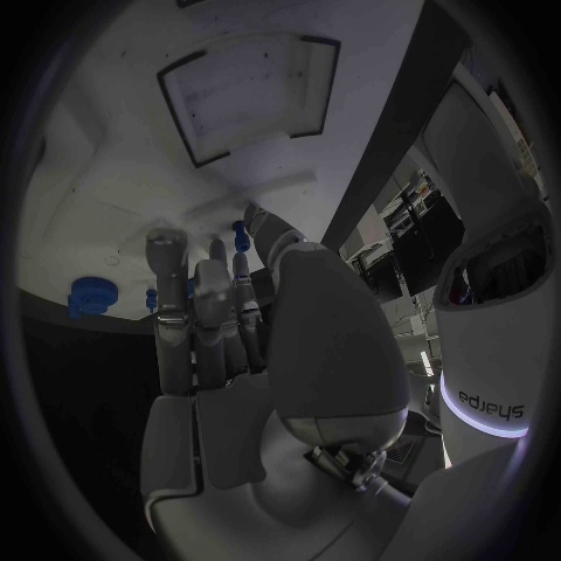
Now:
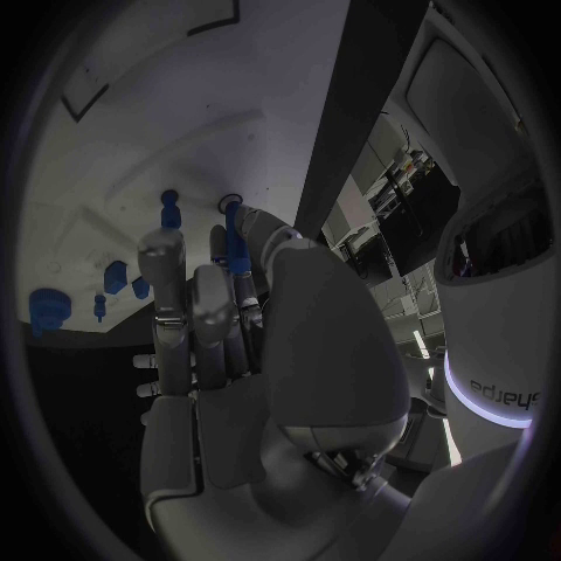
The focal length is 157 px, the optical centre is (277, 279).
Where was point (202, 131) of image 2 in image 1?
[273, 183]
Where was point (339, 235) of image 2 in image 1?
[353, 250]
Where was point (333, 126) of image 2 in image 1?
[361, 178]
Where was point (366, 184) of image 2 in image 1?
[382, 204]
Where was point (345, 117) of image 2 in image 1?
[370, 172]
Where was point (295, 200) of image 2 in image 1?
[323, 228]
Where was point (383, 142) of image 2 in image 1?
[401, 164]
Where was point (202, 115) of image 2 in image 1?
[275, 172]
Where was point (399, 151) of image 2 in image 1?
[414, 174]
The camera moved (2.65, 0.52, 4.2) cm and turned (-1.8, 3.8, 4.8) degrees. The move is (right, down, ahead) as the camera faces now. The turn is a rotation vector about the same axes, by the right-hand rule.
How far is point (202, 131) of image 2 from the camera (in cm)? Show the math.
Match in image 1: (273, 183)
Lens distortion: too large to triangulate
Depth ≈ 6.7 cm
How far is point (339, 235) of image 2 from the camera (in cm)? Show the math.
Match in image 1: (353, 250)
Lens distortion: too large to triangulate
Depth ≈ 143.0 cm
